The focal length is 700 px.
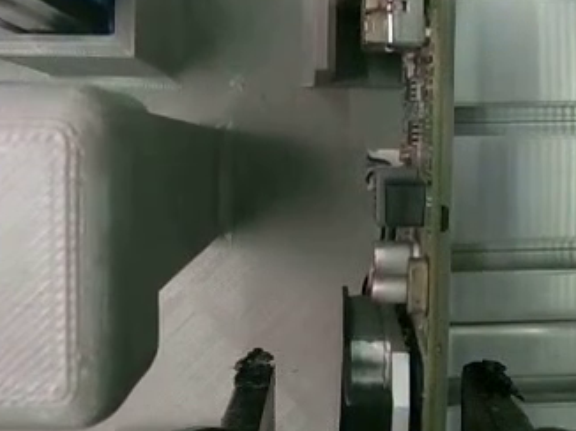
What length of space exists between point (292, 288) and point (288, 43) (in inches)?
2.70

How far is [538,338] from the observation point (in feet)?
0.665

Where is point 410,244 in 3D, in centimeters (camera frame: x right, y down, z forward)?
(2.2, 0.5, 12.2)

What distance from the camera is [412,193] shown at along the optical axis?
0.120m

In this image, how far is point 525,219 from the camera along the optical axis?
0.653 ft

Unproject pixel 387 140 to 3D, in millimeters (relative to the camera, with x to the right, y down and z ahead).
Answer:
(28, -21, 193)

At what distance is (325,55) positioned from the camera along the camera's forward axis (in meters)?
0.151

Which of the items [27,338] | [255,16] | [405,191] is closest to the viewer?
[27,338]

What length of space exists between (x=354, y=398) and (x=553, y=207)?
0.346 ft

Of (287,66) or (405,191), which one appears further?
(287,66)

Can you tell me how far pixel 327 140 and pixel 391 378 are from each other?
8.7 cm

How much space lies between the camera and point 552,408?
0.204 meters

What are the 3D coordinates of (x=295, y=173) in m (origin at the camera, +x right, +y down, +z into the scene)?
(0.002, -0.012, 0.195)

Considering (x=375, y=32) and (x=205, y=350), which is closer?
(x=375, y=32)

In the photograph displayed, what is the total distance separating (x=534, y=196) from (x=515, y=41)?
0.046 metres

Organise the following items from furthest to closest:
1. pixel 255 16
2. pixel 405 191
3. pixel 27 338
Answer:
pixel 255 16
pixel 405 191
pixel 27 338

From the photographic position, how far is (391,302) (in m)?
0.129

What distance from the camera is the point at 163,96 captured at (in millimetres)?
194

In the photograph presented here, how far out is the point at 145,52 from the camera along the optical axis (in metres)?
0.162

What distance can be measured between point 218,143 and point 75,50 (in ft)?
0.152

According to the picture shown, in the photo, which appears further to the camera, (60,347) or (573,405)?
(573,405)

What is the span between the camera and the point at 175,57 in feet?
0.608

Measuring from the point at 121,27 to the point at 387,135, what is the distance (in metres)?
0.078
